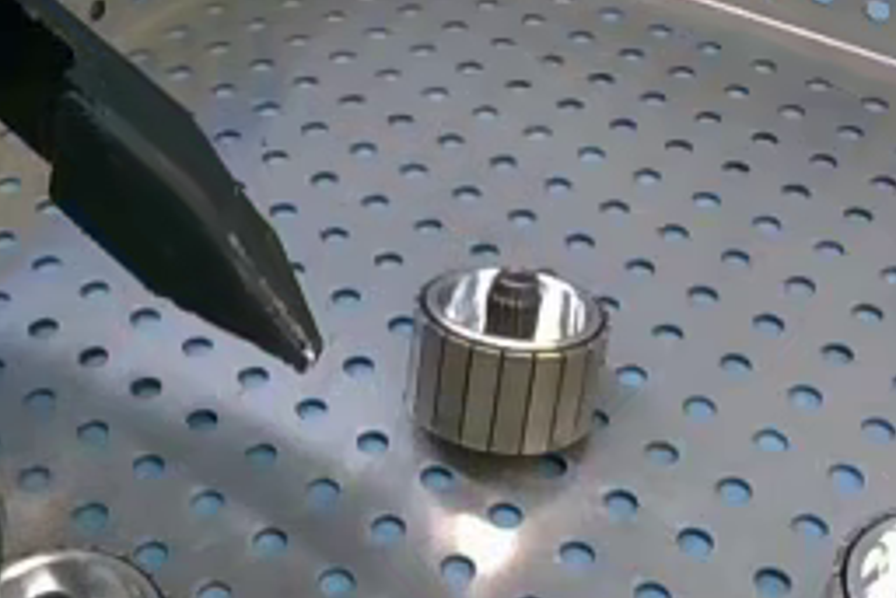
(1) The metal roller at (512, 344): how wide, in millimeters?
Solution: 32
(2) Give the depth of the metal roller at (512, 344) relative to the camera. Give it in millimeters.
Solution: 237
